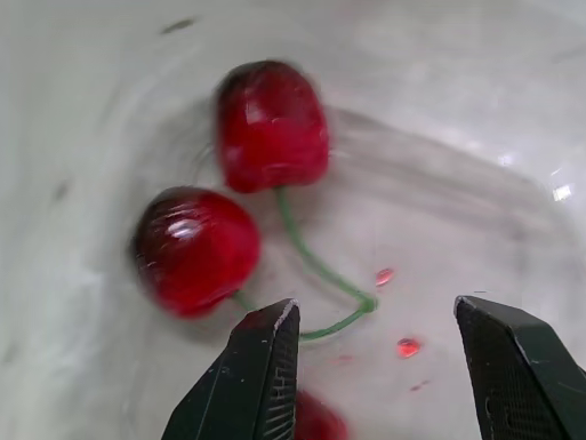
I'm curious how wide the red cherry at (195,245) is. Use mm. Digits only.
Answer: 29
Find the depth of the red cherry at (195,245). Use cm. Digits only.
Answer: 10.0
